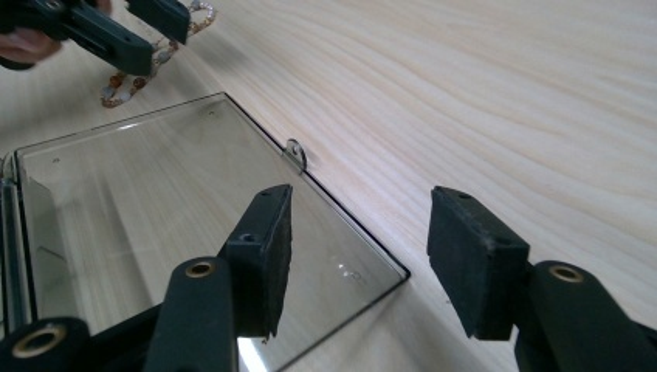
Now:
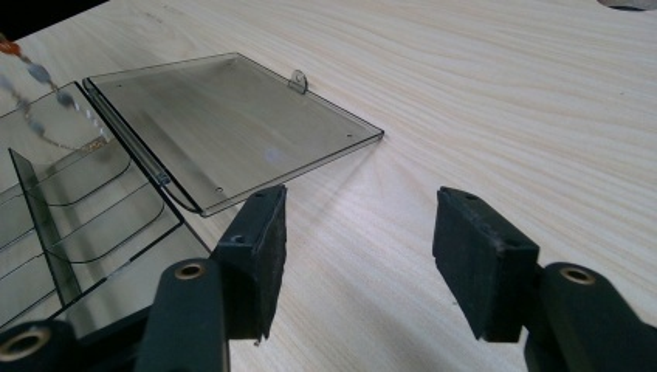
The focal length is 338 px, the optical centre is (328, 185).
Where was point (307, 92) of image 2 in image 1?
[305, 174]
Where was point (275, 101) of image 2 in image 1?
[261, 181]
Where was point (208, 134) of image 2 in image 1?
[171, 229]
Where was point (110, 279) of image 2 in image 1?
out of view
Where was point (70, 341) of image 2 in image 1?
on the gripper
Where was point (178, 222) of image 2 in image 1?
out of view
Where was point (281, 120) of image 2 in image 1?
hidden
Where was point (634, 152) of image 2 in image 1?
out of view
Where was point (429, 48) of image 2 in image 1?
[485, 104]
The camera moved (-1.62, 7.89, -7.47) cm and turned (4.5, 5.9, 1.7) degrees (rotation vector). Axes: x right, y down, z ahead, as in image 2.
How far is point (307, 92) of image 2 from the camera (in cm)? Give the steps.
Same point in image 1: (305, 174)
Lens distortion: small
Without the rotation = (305, 174) rotated by (-4.5, -5.9, -1.7) degrees = (270, 202)
Shift in y = 202 - 92 = 110 px
Pixels from centre = 202 - 185 = 17 px
Depth = (focal length * move down - pixels from centre * move ahead) / shift = (338 * 7.89 - 17 * (-7.47)) / 110 = (2666.82 - (-126.99)) / 110 = 2793.81 / 110 = 25.4 cm
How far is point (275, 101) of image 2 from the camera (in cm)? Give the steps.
Same point in image 1: (261, 181)
Lens distortion: small
Without the rotation = (261, 181) rotated by (-4.5, -5.9, -1.7) degrees = (224, 210)
Shift in y = 210 - 101 = 109 px
Pixels from centre = 210 - 185 = 25 px
Depth = (focal length * move down - pixels from centre * move ahead) / shift = (338 * 7.89 - 25 * (-7.47)) / 109 = (2666.82 - (-186.75)) / 109 = 2853.57 / 109 = 26.2 cm
